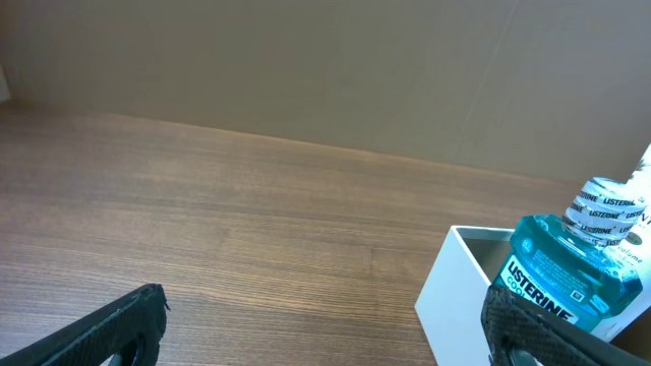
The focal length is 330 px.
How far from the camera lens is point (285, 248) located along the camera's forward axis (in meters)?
0.361

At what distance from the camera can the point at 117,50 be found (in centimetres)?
53.3

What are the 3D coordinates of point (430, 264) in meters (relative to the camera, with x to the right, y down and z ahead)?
(0.119, 0.093, 0.377)

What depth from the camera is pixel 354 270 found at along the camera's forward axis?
34.9 cm

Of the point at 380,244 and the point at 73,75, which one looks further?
the point at 73,75

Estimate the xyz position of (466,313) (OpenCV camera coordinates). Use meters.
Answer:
(0.101, 0.093, 0.236)

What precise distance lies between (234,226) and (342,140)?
0.302 meters

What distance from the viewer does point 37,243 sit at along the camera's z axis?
30.8cm

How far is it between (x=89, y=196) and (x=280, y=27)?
0.356 m

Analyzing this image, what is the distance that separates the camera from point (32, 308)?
0.254 m

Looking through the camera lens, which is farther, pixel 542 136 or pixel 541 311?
pixel 542 136

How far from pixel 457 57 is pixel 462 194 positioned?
0.735 ft

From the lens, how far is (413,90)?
56.5cm

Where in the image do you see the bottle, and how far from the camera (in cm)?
(565,275), 21.0 cm

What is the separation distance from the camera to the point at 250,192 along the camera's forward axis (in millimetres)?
442

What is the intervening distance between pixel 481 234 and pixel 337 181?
0.875 ft

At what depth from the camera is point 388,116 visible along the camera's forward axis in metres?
0.590

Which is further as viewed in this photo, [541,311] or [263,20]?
[263,20]
